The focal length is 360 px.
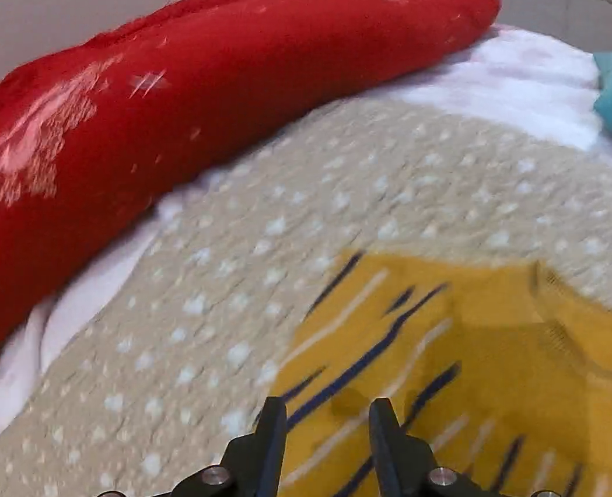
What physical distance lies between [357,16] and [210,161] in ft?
0.987

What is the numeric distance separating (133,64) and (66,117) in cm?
7.7

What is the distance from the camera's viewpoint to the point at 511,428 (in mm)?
122

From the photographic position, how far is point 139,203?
33.8 cm

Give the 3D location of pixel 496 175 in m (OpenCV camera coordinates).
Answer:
(0.173, -0.074, 0.297)

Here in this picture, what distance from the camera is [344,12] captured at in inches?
16.69

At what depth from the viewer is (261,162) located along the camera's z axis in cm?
37.3

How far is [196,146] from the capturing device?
14.19 inches

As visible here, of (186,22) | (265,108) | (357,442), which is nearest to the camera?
(357,442)

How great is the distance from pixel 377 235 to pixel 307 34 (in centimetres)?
28.8

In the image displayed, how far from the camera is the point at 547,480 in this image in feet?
0.332

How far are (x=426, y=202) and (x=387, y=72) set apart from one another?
31.6 cm

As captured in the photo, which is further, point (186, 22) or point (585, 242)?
point (186, 22)

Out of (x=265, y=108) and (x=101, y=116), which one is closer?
(x=101, y=116)

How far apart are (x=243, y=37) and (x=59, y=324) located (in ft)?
1.107

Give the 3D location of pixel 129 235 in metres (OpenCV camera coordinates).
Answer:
(-0.177, -0.019, 0.334)

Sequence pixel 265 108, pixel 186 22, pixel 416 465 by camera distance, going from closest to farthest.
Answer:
1. pixel 416 465
2. pixel 186 22
3. pixel 265 108

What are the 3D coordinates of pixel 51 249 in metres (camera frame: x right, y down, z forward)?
(-0.235, -0.010, 0.274)

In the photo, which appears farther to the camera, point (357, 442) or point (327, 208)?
point (327, 208)

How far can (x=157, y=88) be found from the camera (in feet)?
0.966

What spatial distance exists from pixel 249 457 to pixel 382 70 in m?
0.541

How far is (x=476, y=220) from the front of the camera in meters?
0.261

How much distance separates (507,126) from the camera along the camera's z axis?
355 mm
